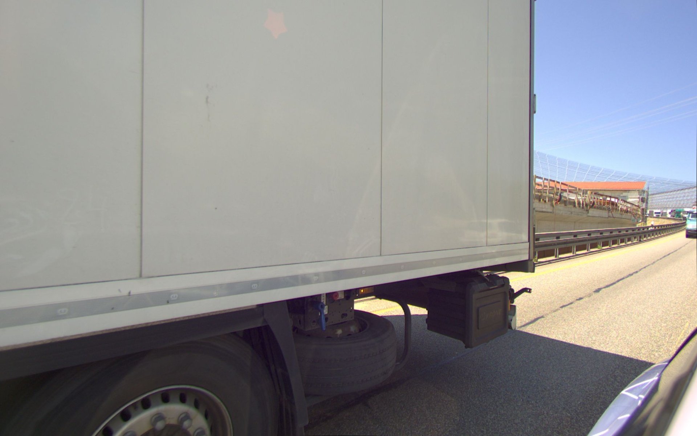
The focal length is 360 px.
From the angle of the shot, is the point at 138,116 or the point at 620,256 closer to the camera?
the point at 138,116

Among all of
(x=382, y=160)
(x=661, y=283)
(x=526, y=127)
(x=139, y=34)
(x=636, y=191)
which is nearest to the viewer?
(x=139, y=34)

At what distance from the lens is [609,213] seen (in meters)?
39.7

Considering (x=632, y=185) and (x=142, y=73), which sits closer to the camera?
(x=142, y=73)

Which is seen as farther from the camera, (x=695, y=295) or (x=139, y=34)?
(x=695, y=295)

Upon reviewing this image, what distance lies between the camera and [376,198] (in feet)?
5.83

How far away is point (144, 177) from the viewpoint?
4.17ft

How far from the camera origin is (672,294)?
7.04m

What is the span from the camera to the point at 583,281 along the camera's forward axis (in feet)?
27.4

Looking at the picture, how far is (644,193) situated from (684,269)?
260 ft

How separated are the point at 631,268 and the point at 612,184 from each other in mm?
80854

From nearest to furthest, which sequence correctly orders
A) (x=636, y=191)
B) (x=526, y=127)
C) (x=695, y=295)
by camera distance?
1. (x=526, y=127)
2. (x=695, y=295)
3. (x=636, y=191)

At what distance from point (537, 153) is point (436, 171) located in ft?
5.04

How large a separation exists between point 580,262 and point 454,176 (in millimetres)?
11716

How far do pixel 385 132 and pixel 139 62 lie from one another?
3.50 ft

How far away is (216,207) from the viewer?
1470mm

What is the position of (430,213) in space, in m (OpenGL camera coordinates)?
(0.54, 0.01, -2.26)

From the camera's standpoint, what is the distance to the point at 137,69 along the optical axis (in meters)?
1.27

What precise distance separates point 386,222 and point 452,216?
0.65m

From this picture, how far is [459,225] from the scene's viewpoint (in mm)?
2590

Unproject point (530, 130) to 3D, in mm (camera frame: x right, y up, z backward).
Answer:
(1736, 741, -3342)

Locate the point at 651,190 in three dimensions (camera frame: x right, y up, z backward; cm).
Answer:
(6557, 472, -7689)

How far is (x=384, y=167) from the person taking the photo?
1.81 meters
